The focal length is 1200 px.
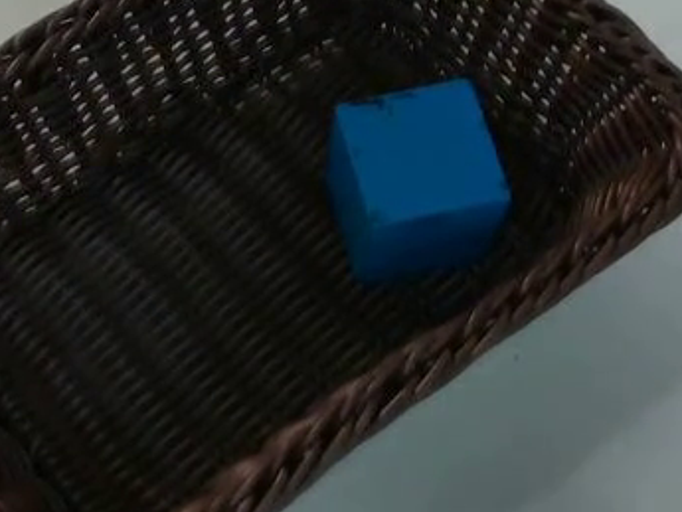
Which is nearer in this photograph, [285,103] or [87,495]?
[87,495]

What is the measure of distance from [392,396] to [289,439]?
3.5cm

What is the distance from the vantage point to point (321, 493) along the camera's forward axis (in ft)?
1.405

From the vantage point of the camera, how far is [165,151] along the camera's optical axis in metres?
0.481

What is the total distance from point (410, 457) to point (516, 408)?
1.75 inches

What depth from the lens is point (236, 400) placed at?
1.421 feet

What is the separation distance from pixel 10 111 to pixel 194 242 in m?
0.084

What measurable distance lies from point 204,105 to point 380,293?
109 mm

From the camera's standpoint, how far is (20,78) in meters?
0.428

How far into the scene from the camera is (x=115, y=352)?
0.440m

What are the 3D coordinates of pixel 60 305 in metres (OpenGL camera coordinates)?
(-0.106, -0.018, -0.448)

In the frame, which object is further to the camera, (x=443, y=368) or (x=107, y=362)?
(x=107, y=362)

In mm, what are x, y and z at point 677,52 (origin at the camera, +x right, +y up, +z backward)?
(139, 85, -528)

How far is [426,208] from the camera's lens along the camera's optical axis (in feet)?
1.342

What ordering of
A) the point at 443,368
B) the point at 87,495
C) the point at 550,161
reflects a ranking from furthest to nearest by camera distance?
the point at 550,161 > the point at 87,495 > the point at 443,368

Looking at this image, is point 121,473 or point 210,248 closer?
point 121,473

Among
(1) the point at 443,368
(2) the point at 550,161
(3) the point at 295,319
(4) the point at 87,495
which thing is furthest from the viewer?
(2) the point at 550,161

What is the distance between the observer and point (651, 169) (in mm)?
431

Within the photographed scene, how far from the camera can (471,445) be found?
1.445 ft

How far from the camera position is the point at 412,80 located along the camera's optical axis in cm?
50.1

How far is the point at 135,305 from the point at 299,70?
12.4cm

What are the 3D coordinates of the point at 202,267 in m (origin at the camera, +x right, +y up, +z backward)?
(-0.053, -0.004, -0.457)

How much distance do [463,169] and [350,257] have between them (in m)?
0.058
